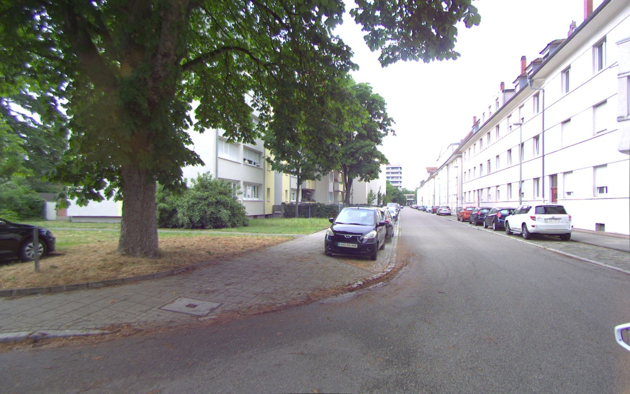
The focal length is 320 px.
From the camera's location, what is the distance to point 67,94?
6753 mm

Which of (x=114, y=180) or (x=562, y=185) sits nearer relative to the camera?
(x=114, y=180)

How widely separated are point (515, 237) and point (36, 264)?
17097 mm

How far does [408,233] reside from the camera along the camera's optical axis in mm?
17152

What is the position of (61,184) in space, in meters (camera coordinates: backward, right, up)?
(-6.45, -5.10, 0.30)

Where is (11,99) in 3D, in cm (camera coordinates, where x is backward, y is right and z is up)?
(-3284, -3112, 978)

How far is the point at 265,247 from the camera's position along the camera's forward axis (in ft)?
32.7

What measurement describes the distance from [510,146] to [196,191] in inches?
1039

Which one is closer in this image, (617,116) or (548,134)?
(617,116)

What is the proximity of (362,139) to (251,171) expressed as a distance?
15.0 meters

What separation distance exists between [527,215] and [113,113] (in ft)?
53.8

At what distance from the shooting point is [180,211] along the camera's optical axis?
57.5 ft

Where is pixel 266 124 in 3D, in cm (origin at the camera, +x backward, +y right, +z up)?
(-1133, -179, 252)

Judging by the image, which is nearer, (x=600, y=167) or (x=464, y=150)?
(x=600, y=167)

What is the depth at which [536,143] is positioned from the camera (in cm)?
2329

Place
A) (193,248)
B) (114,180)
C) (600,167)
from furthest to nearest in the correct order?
(600,167), (193,248), (114,180)

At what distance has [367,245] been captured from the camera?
925 centimetres

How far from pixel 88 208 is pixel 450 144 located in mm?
61498

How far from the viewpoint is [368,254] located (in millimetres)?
9721

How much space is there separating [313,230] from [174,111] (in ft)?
35.8

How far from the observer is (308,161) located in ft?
82.3

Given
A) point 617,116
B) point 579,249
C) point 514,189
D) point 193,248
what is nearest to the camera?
point 193,248

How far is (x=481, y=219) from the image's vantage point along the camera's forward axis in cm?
2340
